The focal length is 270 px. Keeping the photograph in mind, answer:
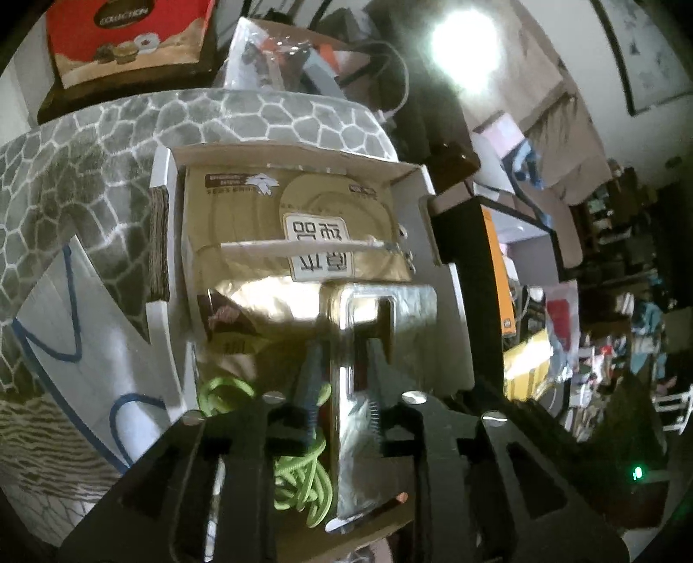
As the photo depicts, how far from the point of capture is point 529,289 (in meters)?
0.317

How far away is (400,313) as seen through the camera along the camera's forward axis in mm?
146

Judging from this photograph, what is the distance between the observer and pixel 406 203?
0.185m

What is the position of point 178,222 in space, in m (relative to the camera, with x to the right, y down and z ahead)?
(-0.082, -0.028, 0.112)

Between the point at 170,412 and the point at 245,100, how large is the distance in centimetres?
23.6

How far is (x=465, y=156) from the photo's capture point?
1.202ft

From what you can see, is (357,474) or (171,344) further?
(357,474)

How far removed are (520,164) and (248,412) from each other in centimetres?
109.2

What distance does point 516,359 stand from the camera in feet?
0.919

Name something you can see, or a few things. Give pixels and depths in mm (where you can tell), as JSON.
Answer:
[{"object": "pouch", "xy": [390, 329], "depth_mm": 144}, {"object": "white cardboard box", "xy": [160, 173], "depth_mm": 96}, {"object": "grey pebble-patterned blanket", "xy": [87, 173]}, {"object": "green cord", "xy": [303, 477]}, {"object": "flat pack", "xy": [260, 217], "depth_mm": 120}]

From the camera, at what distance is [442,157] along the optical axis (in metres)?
0.380

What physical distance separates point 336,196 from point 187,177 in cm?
8.2

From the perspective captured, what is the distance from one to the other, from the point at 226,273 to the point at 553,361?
44.9 cm

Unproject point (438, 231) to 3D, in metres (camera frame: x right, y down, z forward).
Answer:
(0.107, -0.054, 0.286)

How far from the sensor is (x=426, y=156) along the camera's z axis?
0.395m

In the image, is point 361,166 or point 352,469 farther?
point 361,166

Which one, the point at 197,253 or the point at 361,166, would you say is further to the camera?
the point at 361,166

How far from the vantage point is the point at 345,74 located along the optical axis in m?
0.467
